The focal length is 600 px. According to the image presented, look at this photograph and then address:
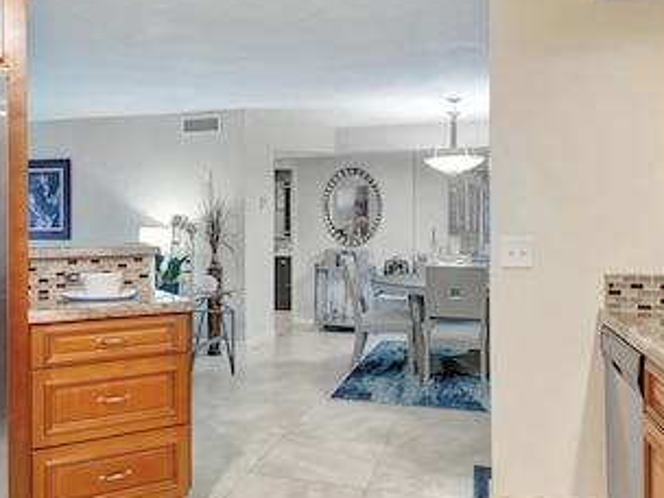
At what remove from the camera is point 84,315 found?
2244 mm

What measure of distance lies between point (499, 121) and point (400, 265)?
499cm

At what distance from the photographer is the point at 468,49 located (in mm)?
3955

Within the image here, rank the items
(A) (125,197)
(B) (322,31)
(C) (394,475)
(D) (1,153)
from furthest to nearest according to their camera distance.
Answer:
(A) (125,197) > (B) (322,31) > (C) (394,475) > (D) (1,153)

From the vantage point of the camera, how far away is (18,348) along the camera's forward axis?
2.10 metres

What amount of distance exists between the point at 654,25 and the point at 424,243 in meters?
5.27

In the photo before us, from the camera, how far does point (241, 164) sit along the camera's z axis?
5871 millimetres

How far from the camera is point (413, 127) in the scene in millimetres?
6852

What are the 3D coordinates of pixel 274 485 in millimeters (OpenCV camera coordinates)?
(-280, 1113, 2841)

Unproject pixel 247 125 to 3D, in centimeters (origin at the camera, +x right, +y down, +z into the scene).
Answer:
(-84, -122, 591)

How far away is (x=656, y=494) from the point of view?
1.73 metres

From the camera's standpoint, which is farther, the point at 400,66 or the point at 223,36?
the point at 400,66

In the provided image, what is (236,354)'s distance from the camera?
5.66 metres

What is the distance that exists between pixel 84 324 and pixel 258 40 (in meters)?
2.21

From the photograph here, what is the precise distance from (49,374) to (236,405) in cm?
207

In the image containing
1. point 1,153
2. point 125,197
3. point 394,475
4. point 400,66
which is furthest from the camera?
point 125,197

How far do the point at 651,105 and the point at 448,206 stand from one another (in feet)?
16.8

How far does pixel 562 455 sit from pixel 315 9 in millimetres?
2436

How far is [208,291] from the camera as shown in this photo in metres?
5.09

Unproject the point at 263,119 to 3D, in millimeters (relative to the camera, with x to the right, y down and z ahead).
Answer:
(-720, -1336, 6142)

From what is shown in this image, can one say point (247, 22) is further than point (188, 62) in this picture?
No

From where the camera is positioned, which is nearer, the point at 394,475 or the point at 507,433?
the point at 507,433

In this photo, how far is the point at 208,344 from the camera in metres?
5.43
